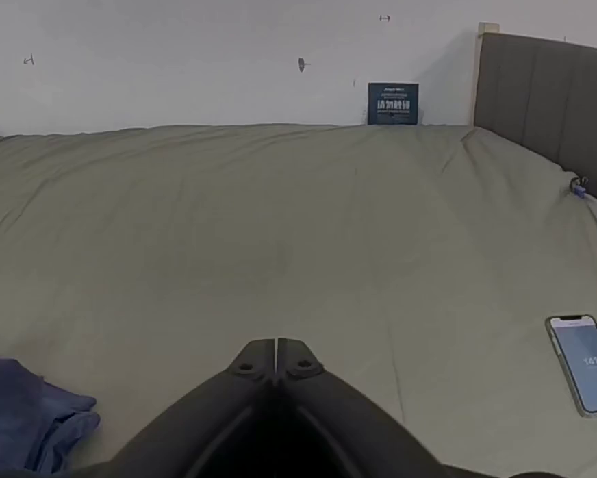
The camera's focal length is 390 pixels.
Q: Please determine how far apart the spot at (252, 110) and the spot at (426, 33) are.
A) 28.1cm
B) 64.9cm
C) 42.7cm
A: B) 64.9cm
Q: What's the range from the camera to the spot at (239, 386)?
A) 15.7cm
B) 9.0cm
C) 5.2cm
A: B) 9.0cm
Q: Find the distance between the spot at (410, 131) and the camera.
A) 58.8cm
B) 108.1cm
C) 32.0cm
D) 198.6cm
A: B) 108.1cm
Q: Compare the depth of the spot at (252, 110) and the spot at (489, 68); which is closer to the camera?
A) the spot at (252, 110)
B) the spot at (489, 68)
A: B) the spot at (489, 68)
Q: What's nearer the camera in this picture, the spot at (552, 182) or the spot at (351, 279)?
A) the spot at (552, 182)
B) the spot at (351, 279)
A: B) the spot at (351, 279)
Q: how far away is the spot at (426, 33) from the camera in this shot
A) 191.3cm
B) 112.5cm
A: B) 112.5cm
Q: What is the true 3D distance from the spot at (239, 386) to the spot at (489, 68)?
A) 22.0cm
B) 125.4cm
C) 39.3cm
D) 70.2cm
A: B) 125.4cm
